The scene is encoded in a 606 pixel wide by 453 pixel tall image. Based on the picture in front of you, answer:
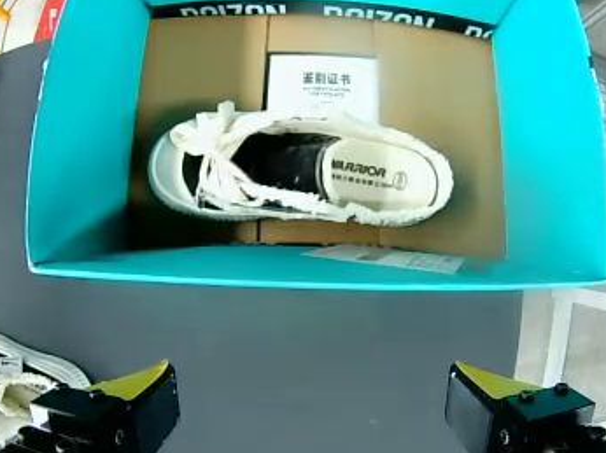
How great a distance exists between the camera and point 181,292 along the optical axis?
349 mm

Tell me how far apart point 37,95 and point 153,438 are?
468 mm

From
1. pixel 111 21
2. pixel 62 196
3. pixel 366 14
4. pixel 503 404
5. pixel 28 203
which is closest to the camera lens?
pixel 503 404

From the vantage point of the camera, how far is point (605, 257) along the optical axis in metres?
0.193

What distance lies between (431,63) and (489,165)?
123 mm

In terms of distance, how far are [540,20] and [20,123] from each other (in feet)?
1.947

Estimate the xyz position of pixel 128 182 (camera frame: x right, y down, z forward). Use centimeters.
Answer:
(-17.7, -4.6, 34.6)

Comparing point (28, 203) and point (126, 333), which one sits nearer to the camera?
point (28, 203)

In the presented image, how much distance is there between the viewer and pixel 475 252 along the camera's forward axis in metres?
0.339

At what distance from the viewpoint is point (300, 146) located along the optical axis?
0.920 ft

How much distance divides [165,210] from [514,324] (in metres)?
0.381

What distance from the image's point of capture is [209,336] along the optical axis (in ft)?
1.139

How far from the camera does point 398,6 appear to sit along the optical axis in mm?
318

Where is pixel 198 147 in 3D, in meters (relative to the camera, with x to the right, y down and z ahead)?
(-0.080, -0.061, 0.273)

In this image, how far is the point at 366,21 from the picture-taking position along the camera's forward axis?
349 millimetres

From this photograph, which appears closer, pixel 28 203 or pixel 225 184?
pixel 28 203

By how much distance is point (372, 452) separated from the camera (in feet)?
1.117

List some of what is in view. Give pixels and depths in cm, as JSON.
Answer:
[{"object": "white card", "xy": [323, 84], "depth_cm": 35.3}]
